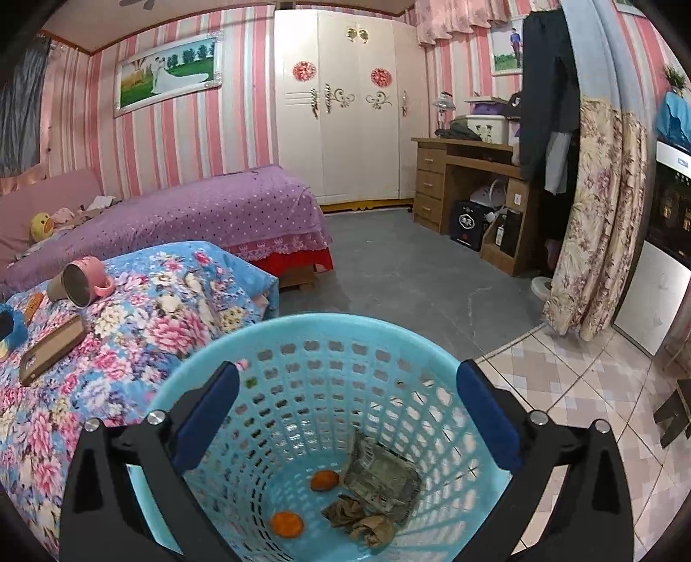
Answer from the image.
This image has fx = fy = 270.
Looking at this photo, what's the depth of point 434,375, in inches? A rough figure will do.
approximately 8 in

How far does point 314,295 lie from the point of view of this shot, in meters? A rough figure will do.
approximately 1.23 m

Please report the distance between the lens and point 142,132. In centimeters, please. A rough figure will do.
approximately 190 cm

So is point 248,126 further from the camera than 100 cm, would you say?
yep

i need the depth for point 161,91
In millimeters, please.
approximately 1754 mm

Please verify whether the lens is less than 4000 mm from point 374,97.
yep

